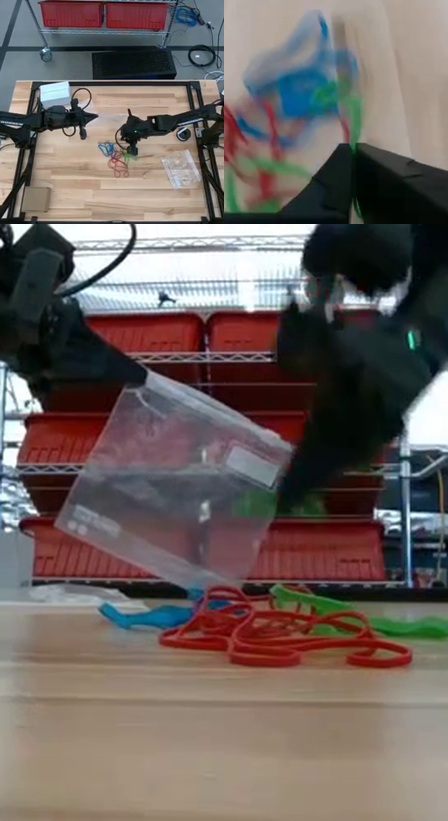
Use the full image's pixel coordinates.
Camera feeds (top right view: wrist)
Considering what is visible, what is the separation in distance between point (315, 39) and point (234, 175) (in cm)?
11.6

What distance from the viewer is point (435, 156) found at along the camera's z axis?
186mm

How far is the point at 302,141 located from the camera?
0.190 meters

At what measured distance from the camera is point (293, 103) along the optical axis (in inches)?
7.80

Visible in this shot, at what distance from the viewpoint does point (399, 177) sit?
6.7 centimetres

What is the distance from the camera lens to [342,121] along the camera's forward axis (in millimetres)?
194

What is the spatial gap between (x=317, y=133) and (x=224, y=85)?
80mm

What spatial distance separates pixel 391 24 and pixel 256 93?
11.8cm

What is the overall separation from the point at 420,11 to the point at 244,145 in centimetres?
16.9

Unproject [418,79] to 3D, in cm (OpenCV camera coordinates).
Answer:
(5.9, -2.4, 20.3)

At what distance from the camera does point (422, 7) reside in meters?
0.222

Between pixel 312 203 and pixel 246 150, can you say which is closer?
pixel 312 203

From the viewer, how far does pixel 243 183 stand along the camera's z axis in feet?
0.598

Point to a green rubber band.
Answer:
(354, 120)

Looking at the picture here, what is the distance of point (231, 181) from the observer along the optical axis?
0.599ft

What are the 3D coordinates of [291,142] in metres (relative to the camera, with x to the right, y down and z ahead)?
(-0.031, 0.021, 0.190)

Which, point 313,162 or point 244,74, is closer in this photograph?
point 313,162
